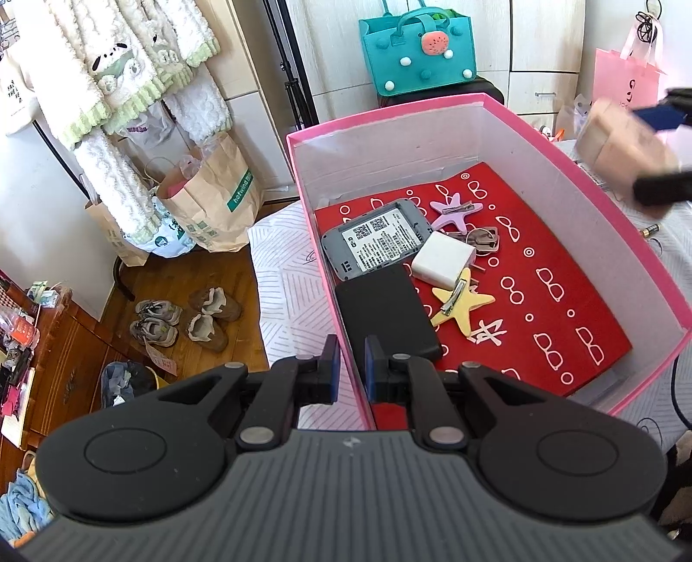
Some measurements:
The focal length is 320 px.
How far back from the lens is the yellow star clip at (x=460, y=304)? I'd estimate 23.5 centimeters.
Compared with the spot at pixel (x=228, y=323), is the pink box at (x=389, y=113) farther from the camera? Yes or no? No
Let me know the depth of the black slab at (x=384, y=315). Around 24.2 centimeters.
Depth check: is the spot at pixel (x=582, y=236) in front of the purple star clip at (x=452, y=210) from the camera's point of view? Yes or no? Yes
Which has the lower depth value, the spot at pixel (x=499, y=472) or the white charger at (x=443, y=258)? The spot at pixel (x=499, y=472).
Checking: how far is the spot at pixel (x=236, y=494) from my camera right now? I'd say 4.3 centimeters.
